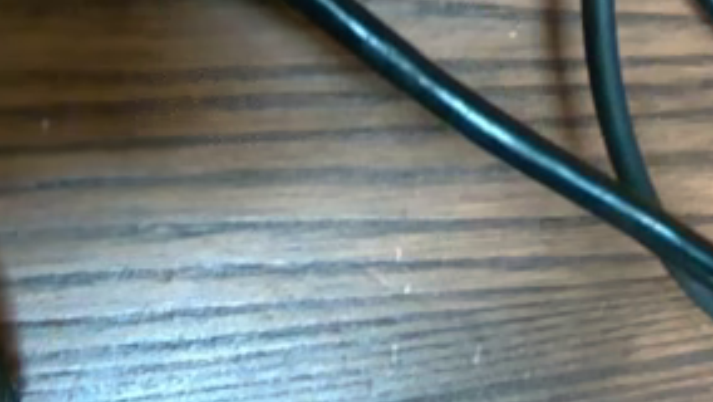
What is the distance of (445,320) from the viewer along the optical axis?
11.8 cm

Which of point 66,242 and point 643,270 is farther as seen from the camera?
point 643,270

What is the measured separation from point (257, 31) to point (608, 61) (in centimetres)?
4.3

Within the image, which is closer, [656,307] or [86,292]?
[86,292]

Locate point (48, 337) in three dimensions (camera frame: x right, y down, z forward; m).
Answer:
(-0.037, 0.016, 0.105)

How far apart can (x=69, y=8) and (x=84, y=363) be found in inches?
1.75

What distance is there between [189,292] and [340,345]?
0.073 ft

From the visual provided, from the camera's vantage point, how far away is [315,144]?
10.4 cm

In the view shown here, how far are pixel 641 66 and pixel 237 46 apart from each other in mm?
56

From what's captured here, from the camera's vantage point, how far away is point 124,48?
0.308 feet

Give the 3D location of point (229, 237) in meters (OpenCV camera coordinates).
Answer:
(-0.016, 0.004, 0.106)

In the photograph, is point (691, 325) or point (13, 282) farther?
point (691, 325)

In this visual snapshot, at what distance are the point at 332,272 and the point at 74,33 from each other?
4.4cm

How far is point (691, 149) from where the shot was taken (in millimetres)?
117

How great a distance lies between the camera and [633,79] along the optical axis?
11.1 cm

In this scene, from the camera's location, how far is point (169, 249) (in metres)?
0.104

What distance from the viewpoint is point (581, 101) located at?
0.110 meters

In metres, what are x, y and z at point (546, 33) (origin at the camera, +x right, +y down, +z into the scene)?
(0.025, -0.022, 0.105)

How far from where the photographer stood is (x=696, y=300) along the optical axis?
0.125 metres

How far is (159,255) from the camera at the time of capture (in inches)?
4.11
